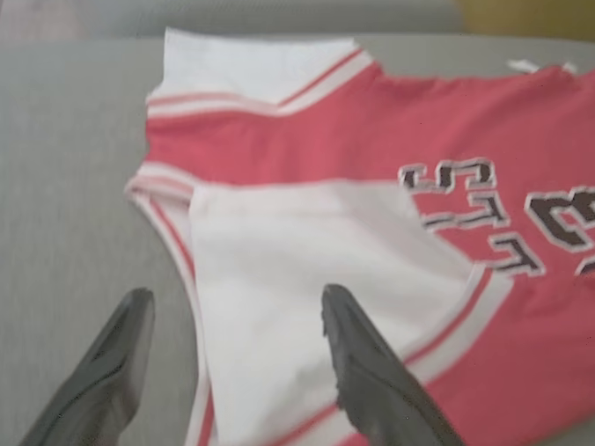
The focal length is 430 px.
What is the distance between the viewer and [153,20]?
1.783 feet

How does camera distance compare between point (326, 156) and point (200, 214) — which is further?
point (326, 156)

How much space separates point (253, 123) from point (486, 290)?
15.5 centimetres

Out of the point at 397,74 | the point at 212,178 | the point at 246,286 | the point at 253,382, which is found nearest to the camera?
the point at 253,382

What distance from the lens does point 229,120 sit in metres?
0.257

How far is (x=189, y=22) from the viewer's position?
0.552 meters

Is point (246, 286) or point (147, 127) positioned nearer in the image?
point (246, 286)

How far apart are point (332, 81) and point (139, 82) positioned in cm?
13.1

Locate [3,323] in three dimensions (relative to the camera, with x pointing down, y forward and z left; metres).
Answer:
(0.039, 0.152, 0.116)

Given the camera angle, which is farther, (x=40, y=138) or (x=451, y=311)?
(x=40, y=138)

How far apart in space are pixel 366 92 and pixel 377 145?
49 mm

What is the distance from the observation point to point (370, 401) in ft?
0.253

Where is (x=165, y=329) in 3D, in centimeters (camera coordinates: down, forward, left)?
(4.3, 16.6, 5.3)

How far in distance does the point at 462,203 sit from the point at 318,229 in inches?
4.10

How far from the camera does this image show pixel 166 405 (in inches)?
5.79

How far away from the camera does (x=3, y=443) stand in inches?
4.91

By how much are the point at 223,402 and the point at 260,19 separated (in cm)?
56.0

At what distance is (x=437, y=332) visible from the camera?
170mm

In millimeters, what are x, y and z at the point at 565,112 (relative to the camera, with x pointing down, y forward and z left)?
(-83, 358, -200)

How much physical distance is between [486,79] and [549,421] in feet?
0.901

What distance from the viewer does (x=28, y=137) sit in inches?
9.04

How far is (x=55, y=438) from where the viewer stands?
5.7 cm

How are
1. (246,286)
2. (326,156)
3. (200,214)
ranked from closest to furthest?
(246,286), (200,214), (326,156)
